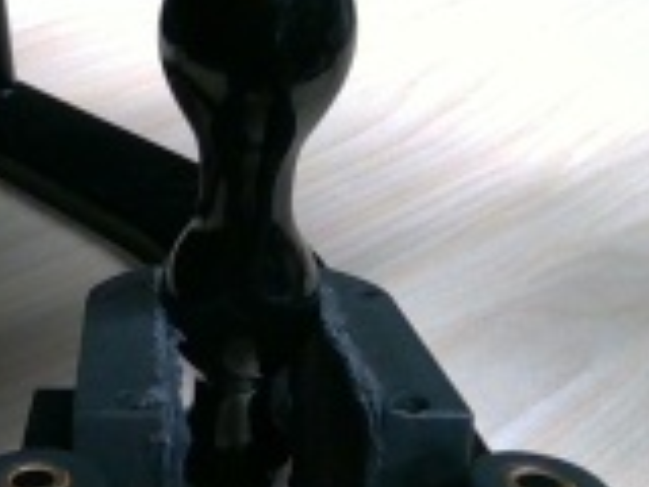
the point at (354, 91) vs the glossy black turned post near (253, 103) farther	the point at (354, 91)
nearer the camera, the point at (379, 192) or the point at (440, 403)	the point at (440, 403)
the glossy black turned post near (253, 103) / the point at (354, 91) distance	297 millimeters
front-most of the point at (131, 200), the point at (342, 107)	the point at (131, 200)
the point at (2, 135) distance from lens	302 millimeters
camera range to the point at (521, 196)	318 millimeters
